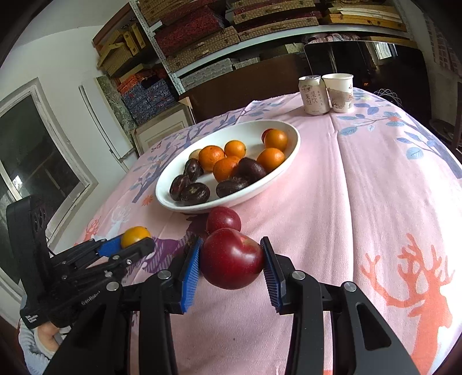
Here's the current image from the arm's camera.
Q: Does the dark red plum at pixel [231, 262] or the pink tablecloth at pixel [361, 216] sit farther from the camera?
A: the pink tablecloth
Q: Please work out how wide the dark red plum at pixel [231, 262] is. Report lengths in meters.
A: 0.039 meters
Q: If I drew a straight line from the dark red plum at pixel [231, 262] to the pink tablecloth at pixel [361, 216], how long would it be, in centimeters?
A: 13.9 centimeters
